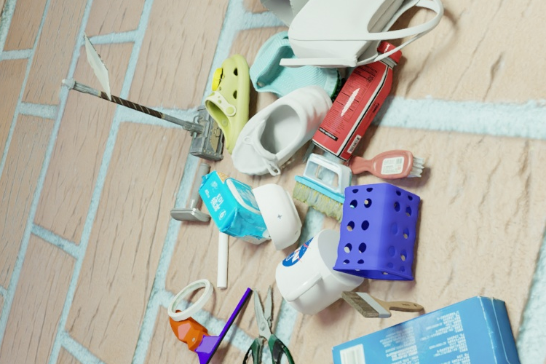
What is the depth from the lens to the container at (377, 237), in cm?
88.3
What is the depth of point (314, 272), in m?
0.887
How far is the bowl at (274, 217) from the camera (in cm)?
104.2
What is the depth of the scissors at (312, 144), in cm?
105.3
